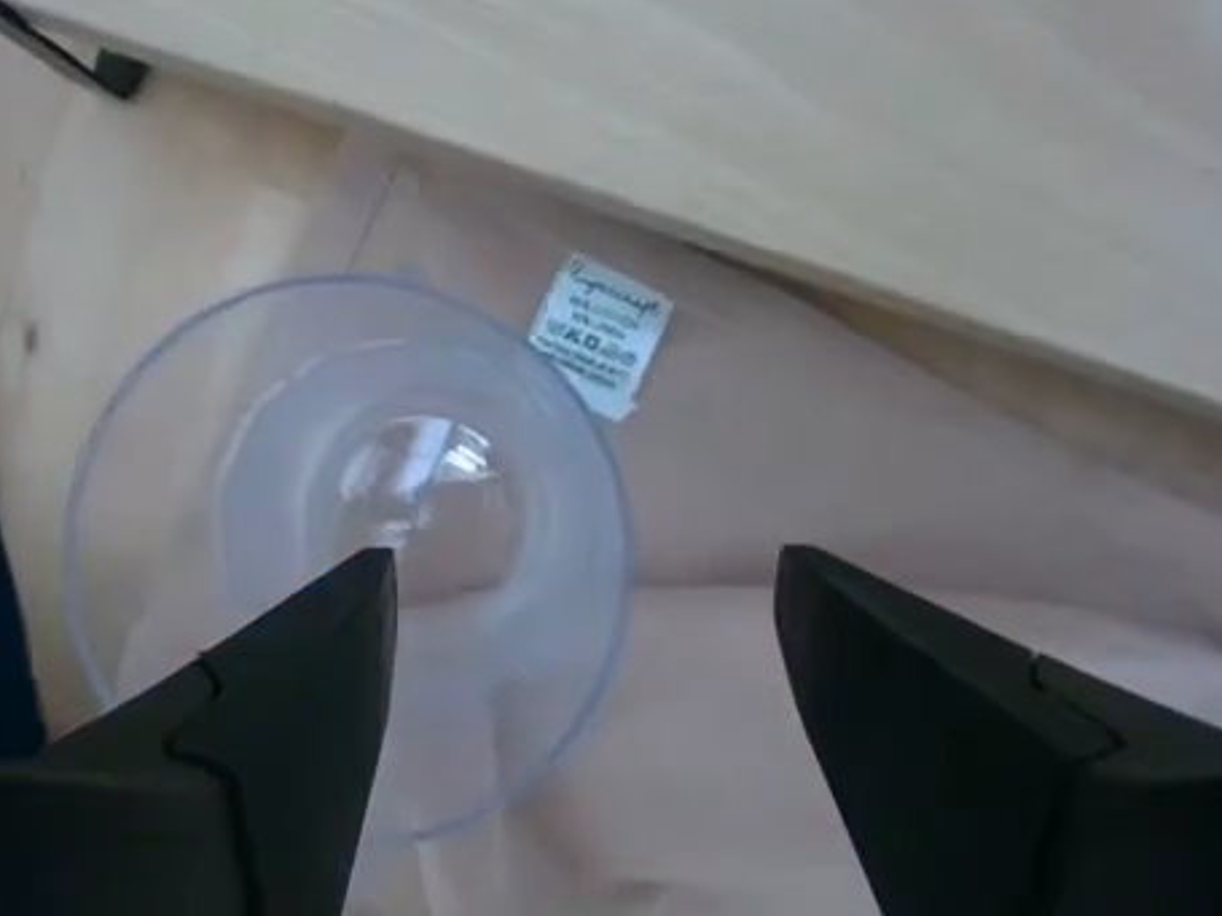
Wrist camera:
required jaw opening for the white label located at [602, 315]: 2.6 cm
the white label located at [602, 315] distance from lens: 18.6 cm
